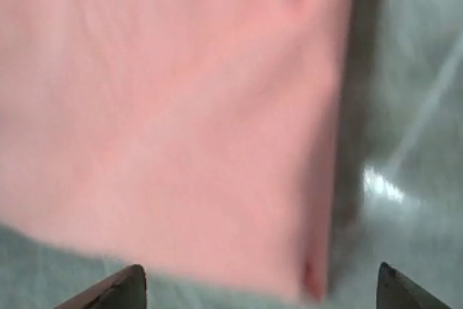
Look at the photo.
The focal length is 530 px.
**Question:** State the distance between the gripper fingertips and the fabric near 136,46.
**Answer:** 12.5 centimetres

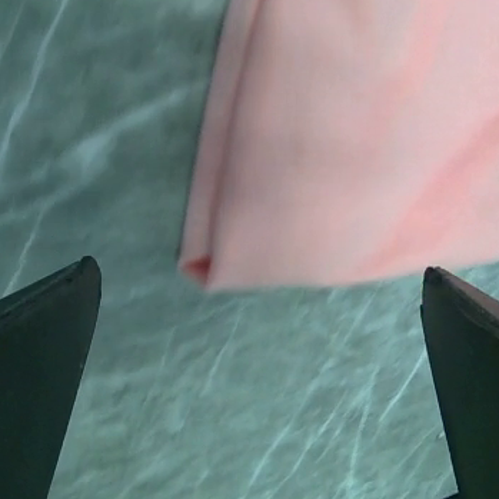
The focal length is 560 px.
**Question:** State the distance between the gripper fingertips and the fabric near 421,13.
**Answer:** 14.8 centimetres

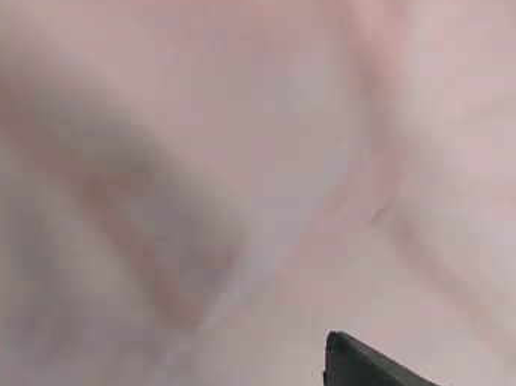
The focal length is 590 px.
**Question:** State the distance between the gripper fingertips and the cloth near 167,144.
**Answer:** 9.9 centimetres

